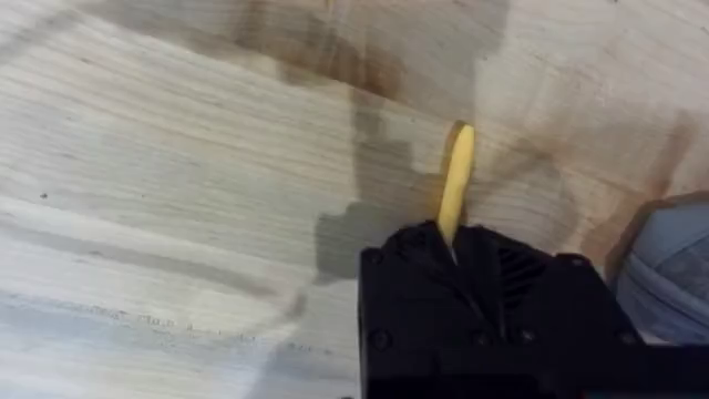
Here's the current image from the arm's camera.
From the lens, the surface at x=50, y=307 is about 18.8 centimeters away.
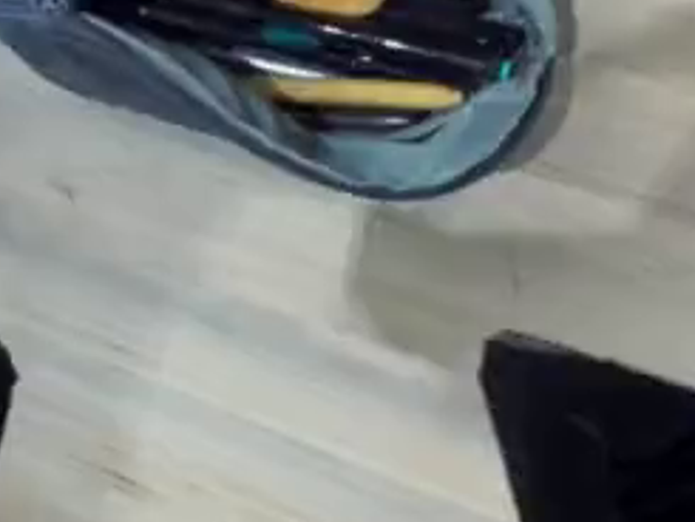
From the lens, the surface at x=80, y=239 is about 46.8 centimeters away.
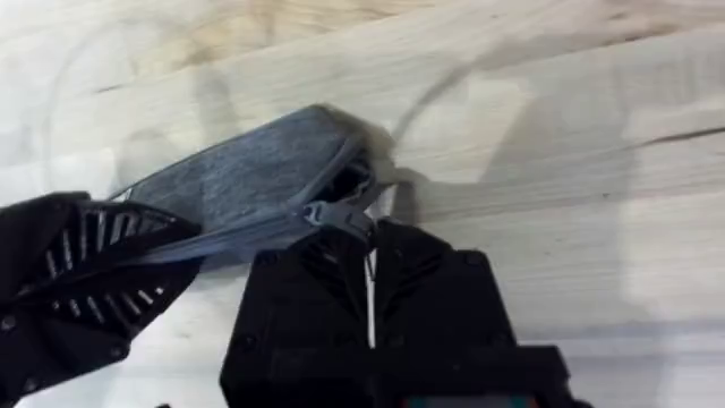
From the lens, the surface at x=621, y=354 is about 26.4 centimeters away.
